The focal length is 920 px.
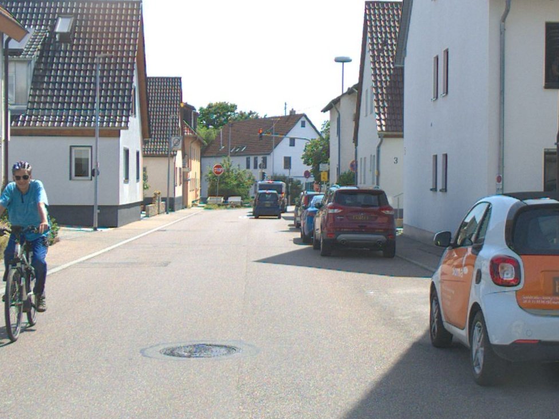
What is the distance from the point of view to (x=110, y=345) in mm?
9185

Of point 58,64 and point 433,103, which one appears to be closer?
point 433,103

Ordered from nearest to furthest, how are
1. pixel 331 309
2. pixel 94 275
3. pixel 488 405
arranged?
pixel 488 405
pixel 331 309
pixel 94 275

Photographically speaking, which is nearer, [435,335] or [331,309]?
[435,335]

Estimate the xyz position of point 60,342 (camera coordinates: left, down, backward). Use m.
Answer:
(2.23, 1.29, -9.44)

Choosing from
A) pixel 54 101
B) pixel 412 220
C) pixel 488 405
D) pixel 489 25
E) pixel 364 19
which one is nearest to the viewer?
pixel 488 405

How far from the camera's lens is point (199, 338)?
31.4 ft

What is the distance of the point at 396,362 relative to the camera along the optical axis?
8.40 meters

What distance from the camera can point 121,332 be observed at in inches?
395

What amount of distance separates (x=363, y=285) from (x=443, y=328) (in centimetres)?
611

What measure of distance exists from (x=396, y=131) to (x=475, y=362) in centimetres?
2944

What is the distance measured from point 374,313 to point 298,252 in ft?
39.6

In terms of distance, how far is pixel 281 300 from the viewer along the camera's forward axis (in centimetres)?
1294

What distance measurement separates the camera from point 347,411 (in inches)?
255

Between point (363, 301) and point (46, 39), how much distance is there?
101 ft

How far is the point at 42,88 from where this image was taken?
38811 mm

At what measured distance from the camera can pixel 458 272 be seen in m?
8.50

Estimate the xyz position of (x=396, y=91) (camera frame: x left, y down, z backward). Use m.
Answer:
(-4.84, -4.67, -38.42)

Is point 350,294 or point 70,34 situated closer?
point 350,294

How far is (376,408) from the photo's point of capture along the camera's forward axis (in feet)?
21.5

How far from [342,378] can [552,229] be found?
2.06 m

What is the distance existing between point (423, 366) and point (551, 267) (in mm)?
1521

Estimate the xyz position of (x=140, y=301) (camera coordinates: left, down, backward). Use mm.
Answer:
(1928, 1220, -12834)
